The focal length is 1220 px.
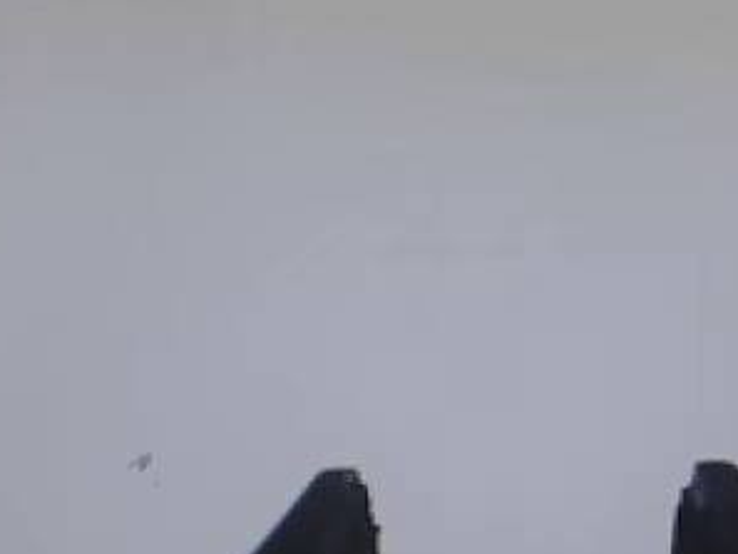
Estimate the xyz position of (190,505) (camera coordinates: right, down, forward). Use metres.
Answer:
(-0.051, 0.066, 0.368)

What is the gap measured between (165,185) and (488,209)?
11.4 cm

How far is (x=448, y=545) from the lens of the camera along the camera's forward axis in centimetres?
35.3

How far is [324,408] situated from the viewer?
1.259 ft

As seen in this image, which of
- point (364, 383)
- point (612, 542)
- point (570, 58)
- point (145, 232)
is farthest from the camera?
point (570, 58)

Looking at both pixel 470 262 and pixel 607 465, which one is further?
pixel 470 262

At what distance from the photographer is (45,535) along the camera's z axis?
0.367m

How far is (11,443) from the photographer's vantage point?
385 millimetres

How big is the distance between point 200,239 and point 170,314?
3.1 centimetres

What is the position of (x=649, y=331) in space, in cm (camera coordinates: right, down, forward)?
(9.1, 1.8, 39.1)

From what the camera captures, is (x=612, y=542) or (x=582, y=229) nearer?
(x=612, y=542)

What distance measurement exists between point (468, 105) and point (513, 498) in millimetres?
163

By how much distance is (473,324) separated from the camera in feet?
1.307

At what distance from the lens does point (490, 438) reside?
0.373 meters

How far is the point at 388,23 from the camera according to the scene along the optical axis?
1.600ft

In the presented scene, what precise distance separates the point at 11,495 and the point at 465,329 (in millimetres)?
144

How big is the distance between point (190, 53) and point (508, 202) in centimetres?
14.4

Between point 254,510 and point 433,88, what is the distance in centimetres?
18.1

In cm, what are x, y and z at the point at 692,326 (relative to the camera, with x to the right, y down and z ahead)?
(10.6, 1.7, 39.1)

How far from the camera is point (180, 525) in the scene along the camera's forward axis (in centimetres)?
36.4

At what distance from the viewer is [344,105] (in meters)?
0.462

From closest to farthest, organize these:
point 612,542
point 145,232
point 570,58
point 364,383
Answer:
point 612,542, point 364,383, point 145,232, point 570,58

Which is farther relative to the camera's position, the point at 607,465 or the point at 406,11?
the point at 406,11
